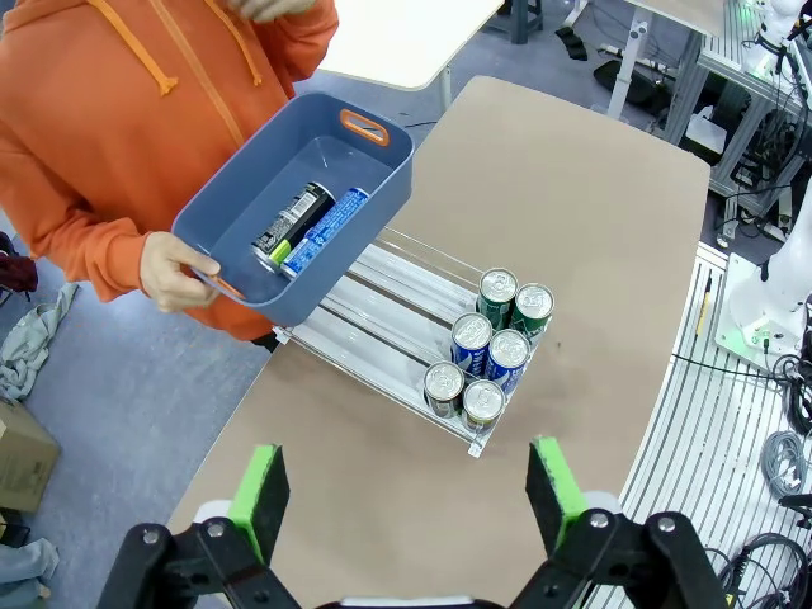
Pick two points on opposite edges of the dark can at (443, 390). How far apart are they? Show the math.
Actual size ~ 4.8 cm
Edge pixels: (424, 390), (462, 390)
Apparent size = 462 - 424 = 38 px
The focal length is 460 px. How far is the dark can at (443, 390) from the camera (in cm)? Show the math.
Distance from the camera = focal length * actual size / apparent size = 460 * 4.8 / 38 = 58.1 cm
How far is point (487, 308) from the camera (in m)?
0.610
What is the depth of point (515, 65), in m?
2.351
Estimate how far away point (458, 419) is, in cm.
65.6
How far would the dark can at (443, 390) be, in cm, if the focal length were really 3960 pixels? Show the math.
Distance from the camera = focal length * actual size / apparent size = 3960 * 4.8 / 38 = 500.2 cm
